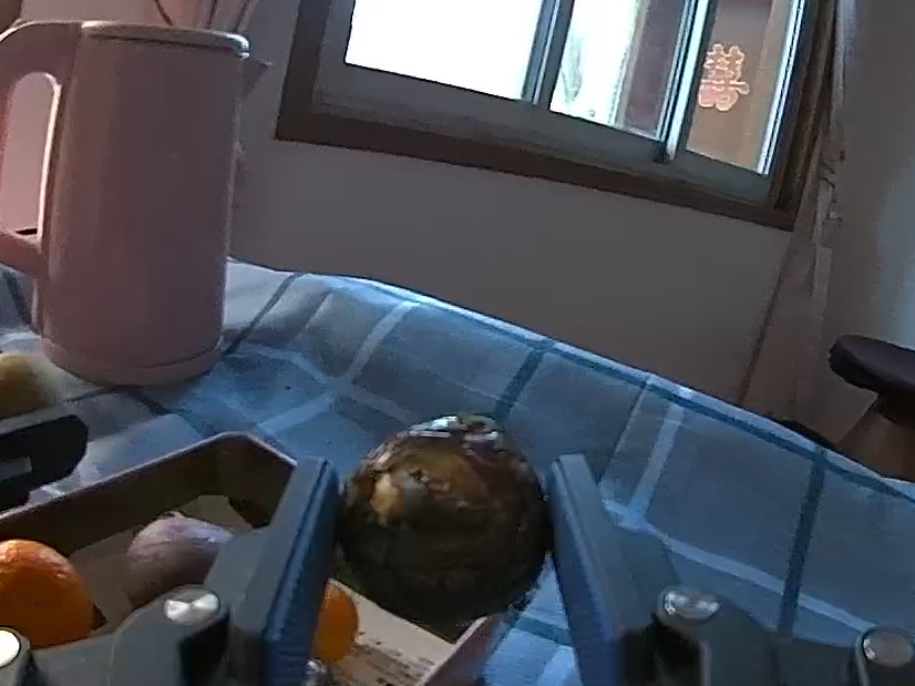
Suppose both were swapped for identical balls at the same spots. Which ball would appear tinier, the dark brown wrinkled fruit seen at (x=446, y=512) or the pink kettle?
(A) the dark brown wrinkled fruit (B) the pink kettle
B
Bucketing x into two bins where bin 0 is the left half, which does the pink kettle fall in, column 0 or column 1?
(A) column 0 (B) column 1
A
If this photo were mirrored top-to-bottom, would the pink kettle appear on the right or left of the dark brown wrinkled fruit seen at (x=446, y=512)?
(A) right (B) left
B
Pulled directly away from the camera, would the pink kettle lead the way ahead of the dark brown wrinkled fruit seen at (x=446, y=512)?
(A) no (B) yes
B
